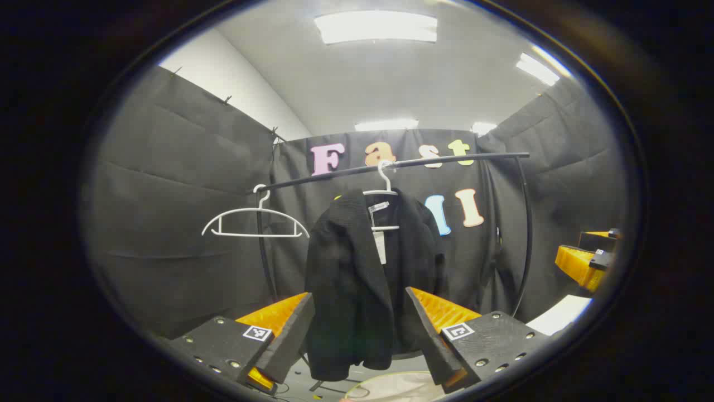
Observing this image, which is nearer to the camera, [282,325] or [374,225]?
[282,325]

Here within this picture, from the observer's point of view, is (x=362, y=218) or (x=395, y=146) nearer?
(x=362, y=218)

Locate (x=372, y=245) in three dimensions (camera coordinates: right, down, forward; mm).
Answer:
(33, 94, 346)

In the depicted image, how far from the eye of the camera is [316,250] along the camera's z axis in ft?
1.15

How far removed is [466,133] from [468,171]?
1.457 feet

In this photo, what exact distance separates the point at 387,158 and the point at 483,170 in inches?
30.15

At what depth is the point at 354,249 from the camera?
1.141 ft

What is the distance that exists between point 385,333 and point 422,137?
59.24 inches

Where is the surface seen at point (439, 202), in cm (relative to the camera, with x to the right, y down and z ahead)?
(57.2, -1.0, 112.7)

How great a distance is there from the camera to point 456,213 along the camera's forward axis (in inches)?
42.00

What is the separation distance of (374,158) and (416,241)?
1096mm

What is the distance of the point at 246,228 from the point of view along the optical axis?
3.526ft

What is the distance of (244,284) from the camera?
0.90 metres

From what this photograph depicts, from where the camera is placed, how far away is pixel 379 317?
274 millimetres

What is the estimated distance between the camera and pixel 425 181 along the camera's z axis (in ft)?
3.95

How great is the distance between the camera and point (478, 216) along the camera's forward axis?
1.01 meters

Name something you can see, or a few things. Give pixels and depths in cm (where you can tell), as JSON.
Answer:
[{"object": "dark rail", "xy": [394, 164], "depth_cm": 51.0}, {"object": "empty white hanger", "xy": [254, 220]}, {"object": "black jacket", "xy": [357, 273], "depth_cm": 33.1}, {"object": "laundry hamper", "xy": [390, 385]}]

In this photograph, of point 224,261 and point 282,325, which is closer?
point 282,325
